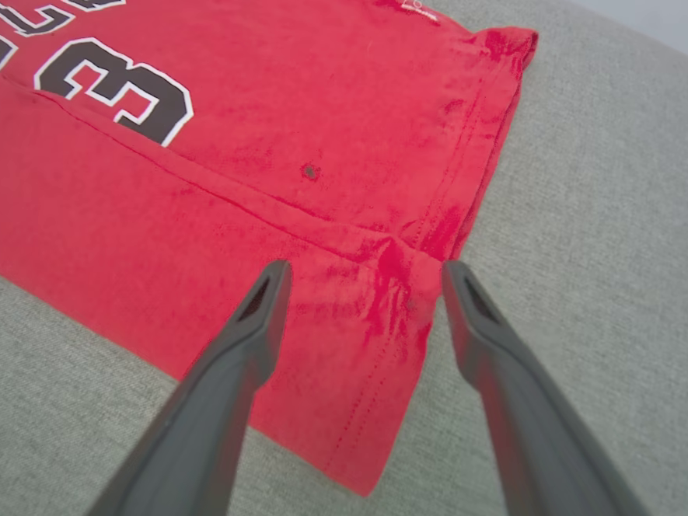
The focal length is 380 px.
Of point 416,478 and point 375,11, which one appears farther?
point 375,11

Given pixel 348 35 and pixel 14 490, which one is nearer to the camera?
pixel 14 490

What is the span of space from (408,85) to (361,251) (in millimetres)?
104

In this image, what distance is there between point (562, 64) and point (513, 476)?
262mm

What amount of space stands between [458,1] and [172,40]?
0.185 m

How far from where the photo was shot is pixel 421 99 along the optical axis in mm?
204

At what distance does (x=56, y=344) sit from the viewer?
0.155 m

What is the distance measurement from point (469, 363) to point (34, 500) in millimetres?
168

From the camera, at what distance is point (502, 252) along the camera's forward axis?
0.588 feet

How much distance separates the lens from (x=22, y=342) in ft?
0.509

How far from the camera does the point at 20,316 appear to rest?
15.8 cm

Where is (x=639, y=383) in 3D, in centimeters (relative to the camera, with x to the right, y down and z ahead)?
(13.4, 5.7, 16.5)

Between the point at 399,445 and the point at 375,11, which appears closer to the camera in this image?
the point at 399,445

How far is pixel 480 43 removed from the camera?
221 mm

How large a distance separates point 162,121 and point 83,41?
0.240 ft

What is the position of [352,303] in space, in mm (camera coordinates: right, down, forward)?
(4, 19, 162)

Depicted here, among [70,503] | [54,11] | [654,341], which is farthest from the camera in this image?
[54,11]

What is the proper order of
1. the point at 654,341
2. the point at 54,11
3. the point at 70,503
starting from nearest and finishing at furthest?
the point at 70,503 < the point at 654,341 < the point at 54,11

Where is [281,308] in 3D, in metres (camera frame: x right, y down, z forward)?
(-0.016, 0.012, 0.096)

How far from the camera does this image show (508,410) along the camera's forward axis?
6.8 cm

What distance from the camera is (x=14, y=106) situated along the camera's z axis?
0.181 meters

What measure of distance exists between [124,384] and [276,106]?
14.4cm

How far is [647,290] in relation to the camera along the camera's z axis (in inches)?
7.11
